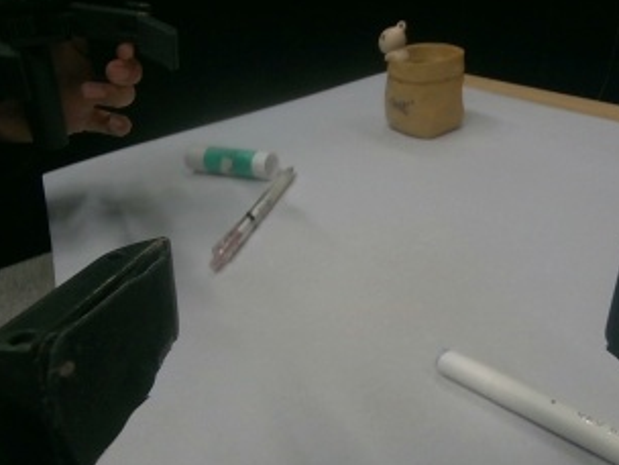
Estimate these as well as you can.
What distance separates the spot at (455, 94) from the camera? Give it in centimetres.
42.8 cm.
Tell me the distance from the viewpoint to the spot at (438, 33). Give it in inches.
53.2 in.
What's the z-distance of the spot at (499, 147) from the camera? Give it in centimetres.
40.1 cm.
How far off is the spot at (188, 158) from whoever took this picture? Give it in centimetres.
44.8 cm.
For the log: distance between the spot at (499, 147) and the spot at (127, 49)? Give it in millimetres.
321 mm.
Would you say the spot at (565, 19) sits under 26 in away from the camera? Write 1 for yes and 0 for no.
0
